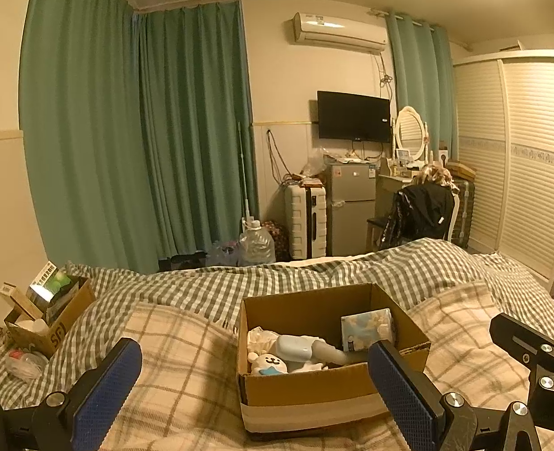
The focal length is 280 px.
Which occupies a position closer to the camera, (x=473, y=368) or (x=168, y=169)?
(x=473, y=368)

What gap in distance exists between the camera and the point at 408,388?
0.238 ft

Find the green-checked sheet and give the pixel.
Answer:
(184, 285)

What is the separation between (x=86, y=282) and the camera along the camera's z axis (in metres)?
0.51

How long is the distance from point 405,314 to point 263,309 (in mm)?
208

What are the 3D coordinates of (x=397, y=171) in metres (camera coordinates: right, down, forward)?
(1.079, -0.508, 2.282)

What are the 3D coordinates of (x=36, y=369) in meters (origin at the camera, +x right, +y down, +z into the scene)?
(-0.458, 0.258, 0.317)

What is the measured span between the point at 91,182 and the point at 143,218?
812mm

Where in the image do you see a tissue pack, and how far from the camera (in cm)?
[368,327], 34.2 cm

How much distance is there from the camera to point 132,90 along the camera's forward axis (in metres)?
1.79

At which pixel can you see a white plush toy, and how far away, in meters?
(268, 364), 0.297 meters

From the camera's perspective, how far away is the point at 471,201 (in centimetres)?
227.5

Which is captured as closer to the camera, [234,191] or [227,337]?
[227,337]

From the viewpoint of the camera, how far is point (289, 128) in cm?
228.9

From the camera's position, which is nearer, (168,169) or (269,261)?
(269,261)

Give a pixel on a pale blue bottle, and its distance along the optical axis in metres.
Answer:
(294, 346), 0.327 metres

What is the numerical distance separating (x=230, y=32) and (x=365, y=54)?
1.25m

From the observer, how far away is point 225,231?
242.9 cm

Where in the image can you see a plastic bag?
(24, 362)

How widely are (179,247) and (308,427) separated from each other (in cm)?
234.3

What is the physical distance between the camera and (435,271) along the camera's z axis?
0.49m

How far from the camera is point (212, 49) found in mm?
2026

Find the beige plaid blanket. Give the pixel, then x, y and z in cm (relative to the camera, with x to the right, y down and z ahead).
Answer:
[184,448], at (-8.4, 20.7, 18.4)
